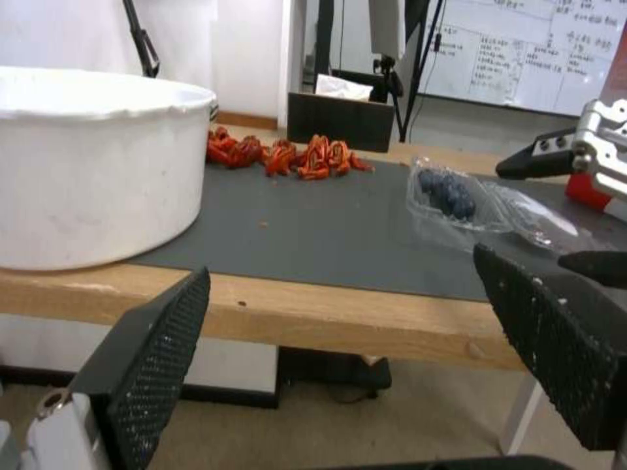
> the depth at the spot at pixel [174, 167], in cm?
25.1 centimeters.
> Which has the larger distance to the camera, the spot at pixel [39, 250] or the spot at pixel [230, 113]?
The spot at pixel [230, 113].
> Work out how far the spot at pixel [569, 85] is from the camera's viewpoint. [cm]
248.4 centimeters.
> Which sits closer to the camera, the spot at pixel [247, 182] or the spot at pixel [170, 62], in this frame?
The spot at pixel [247, 182].
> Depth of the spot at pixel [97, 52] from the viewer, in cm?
79.7 centimeters.
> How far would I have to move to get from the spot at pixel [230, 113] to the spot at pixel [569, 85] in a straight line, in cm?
289.0 centimeters.
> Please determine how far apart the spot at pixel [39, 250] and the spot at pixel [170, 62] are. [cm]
70.5 centimeters.
